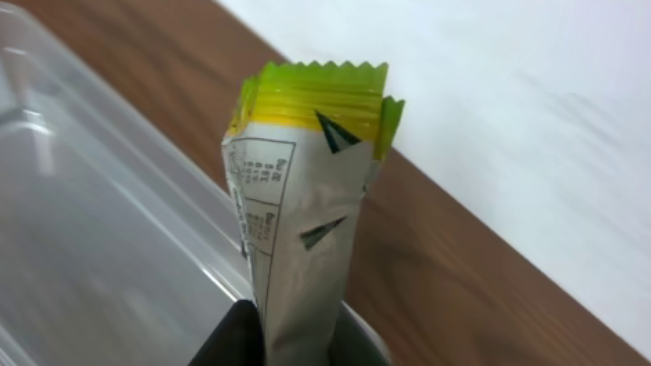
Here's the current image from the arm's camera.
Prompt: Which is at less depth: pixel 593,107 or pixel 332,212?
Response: Pixel 332,212, it seems.

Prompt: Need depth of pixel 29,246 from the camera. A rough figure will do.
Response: That's 29 centimetres.

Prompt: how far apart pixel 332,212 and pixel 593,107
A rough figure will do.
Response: 32 centimetres or so.

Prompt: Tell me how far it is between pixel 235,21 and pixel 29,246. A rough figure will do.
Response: Roughly 30 centimetres.

